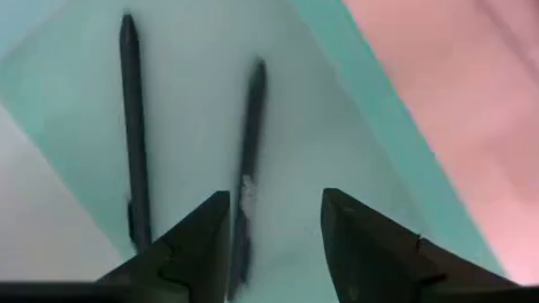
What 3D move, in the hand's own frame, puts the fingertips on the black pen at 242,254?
Left: 0.005 meters, down: 0.081 meters and forward: 0.087 meters
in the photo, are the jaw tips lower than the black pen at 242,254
No
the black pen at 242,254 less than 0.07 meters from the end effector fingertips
No
